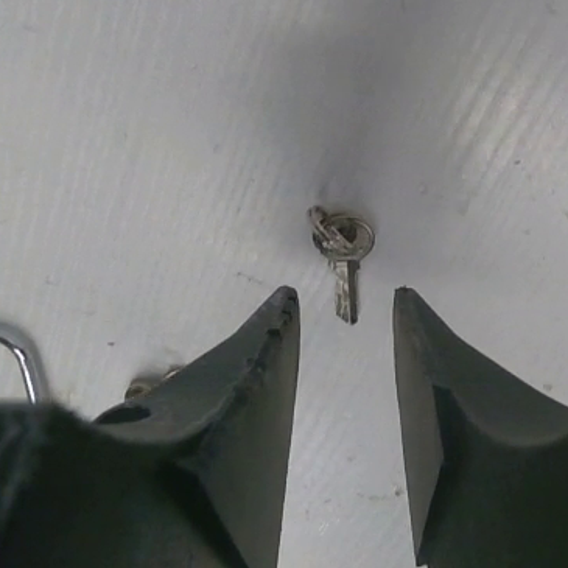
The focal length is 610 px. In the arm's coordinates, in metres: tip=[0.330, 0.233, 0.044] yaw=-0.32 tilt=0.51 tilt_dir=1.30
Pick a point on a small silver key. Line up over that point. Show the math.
Small silver key: at (341, 234)
Where the gripper would land: (350, 259)
Error right in the image ≈ -0.003 m
Error up in the image ≈ 0.008 m
Image right, in the arm's axes = (cos(yaw), sin(yaw)) = (cos(-0.32), sin(-0.32)) = (0.949, -0.315)
Image up, in the arm's axes = (-sin(yaw), cos(yaw)) = (0.315, 0.949)
Move = error right · image right + error up · image up = -0.003 · (0.949, -0.315) + 0.008 · (0.315, 0.949) = (0.000, 0.009) m
Target = tip + move = (0.330, 0.233) + (0.000, 0.009) = (0.330, 0.242) m
Distance to move = √(0.000² + 0.009²) = 0.009 m
Already lined up (within 0.02 m)? 0.009 < 0.02, so yes
